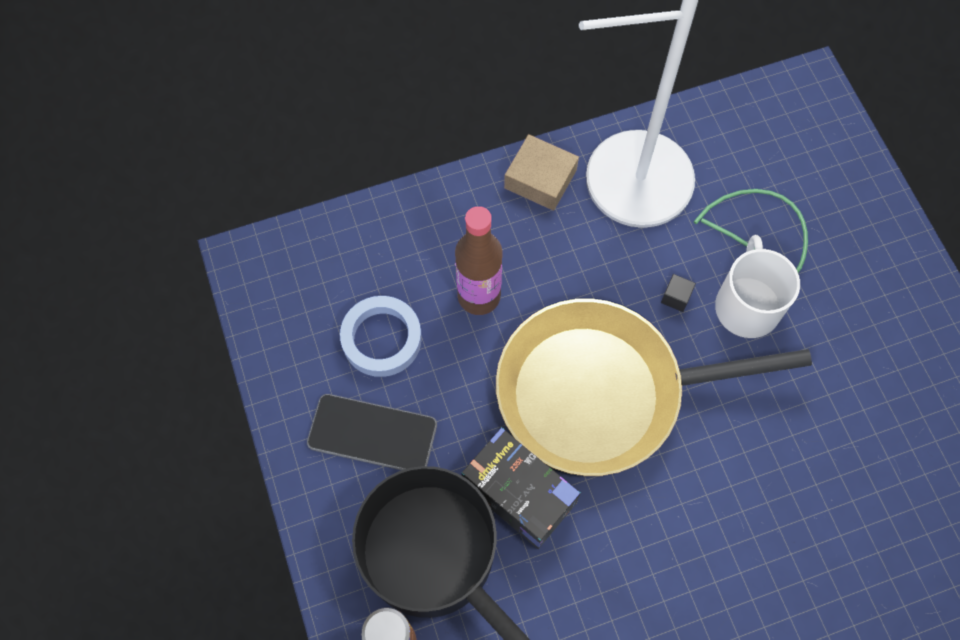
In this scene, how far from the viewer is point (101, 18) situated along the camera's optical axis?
2.74m

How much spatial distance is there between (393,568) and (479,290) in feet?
1.21

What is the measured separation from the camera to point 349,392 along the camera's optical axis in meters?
1.38

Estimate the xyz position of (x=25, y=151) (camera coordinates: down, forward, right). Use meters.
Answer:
(-0.424, 2.589, -1.143)

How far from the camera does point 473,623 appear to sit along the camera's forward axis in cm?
126.5

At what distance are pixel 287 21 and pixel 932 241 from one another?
1851mm

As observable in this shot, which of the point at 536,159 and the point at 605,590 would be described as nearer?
the point at 605,590

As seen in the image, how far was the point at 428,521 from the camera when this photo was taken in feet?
4.29

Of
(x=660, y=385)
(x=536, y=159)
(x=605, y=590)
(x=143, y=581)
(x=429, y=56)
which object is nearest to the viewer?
(x=605, y=590)

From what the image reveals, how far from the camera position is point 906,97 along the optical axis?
2641 mm

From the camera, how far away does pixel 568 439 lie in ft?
4.42

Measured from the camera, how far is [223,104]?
103.91 inches

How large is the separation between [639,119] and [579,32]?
50.08 inches

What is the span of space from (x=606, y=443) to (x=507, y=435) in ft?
0.48

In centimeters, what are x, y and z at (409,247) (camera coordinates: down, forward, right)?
(-10.3, 145.6, -10.0)

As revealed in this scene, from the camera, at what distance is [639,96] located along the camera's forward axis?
2644 millimetres

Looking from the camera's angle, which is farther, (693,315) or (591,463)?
(693,315)
